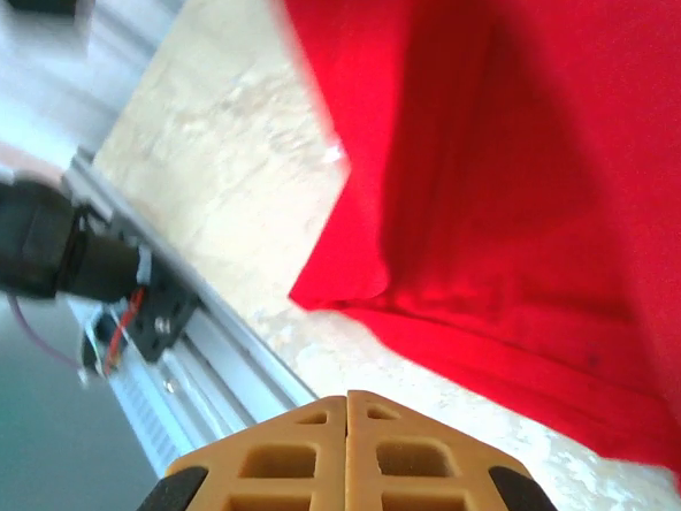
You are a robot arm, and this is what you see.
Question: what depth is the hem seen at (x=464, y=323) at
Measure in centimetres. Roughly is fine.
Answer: It's 24 cm away.

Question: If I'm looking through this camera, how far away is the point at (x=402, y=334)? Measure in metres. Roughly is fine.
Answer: It's 0.26 m away.

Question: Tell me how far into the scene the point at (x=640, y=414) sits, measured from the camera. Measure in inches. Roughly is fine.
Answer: Close to 7 in.

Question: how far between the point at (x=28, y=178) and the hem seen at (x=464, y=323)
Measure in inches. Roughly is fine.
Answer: Close to 13 in.

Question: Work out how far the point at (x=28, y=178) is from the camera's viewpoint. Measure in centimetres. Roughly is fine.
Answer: Its depth is about 35 cm.

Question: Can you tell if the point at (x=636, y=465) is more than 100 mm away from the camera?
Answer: yes

